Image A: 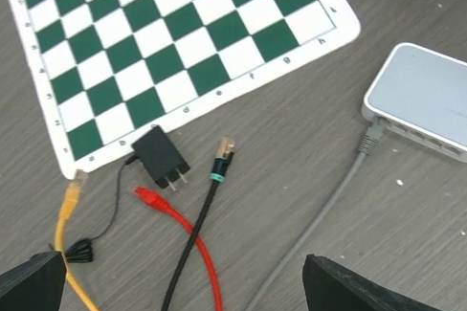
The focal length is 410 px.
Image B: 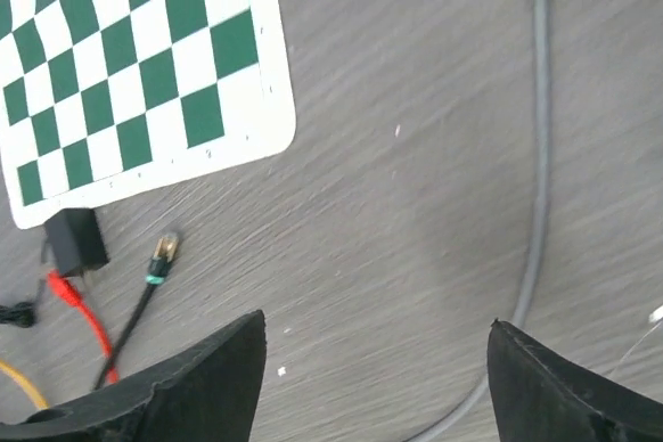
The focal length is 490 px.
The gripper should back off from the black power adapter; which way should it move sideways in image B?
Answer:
right
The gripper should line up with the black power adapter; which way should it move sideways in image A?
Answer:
left
